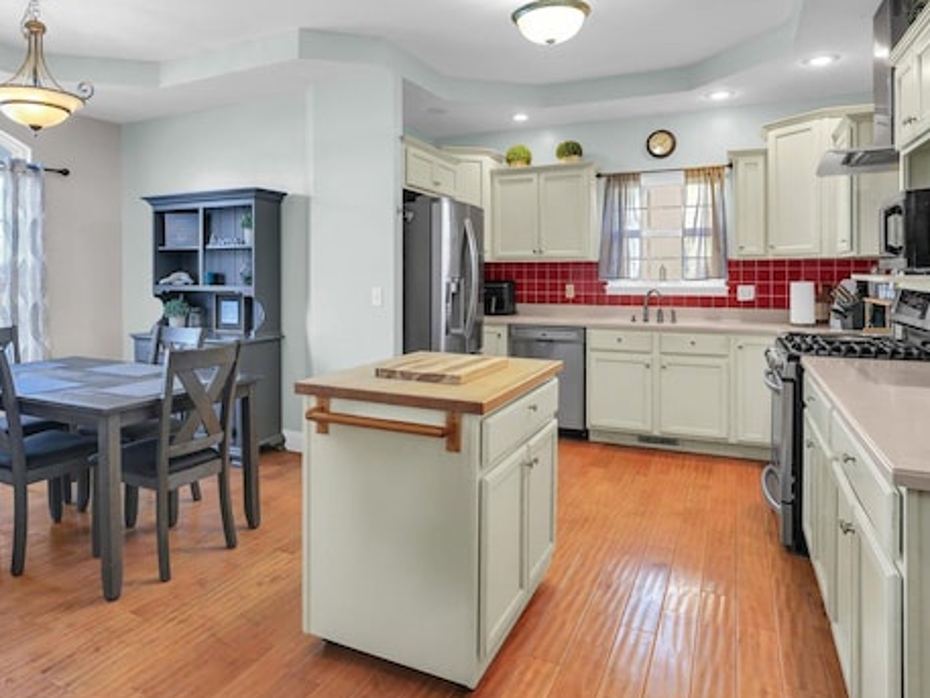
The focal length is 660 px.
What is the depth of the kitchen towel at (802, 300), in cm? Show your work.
Edges: (802, 280), (802, 325)
Physical size ≈ 30.8 cm
Apparent size = 325 − 280 = 45 px
Depth = focal length × physical size / apparent size = 660 × 30.8 / 45 = 451.7 cm
